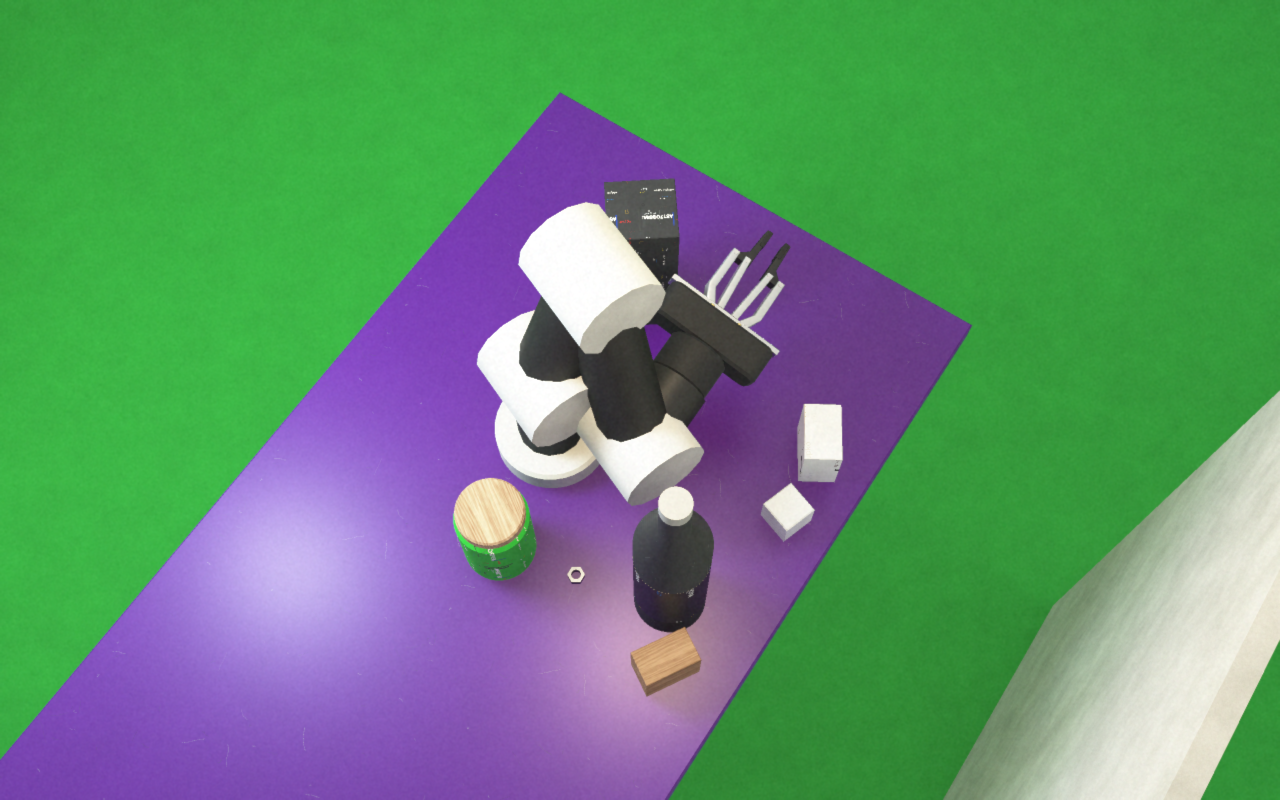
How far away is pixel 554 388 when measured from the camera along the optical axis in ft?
4.329

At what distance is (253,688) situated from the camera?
4.627ft

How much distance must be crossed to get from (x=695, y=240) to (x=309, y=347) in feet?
2.996

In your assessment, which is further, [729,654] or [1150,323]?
[1150,323]

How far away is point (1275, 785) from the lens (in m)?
2.001

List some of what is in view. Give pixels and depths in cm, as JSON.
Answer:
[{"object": "cube", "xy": [787, 512], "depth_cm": 144.4}, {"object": "block", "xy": [665, 661], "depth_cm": 136.6}]

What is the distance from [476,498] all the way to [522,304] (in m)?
0.305

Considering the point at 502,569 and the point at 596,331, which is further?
the point at 502,569

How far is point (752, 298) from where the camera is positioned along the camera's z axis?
1428mm

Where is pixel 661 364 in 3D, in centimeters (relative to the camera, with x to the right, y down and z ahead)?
(2.2, -3.6, 139.1)

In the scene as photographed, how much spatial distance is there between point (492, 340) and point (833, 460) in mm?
378

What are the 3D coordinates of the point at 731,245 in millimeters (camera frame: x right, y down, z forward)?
(108, -182, 1615)

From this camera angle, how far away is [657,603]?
4.386ft

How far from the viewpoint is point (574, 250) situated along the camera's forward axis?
121.8 cm

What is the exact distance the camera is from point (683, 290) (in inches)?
55.28

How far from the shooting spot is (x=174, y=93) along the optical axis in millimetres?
2488

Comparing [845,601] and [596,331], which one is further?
[845,601]

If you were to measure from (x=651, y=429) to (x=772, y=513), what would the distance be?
0.184 meters
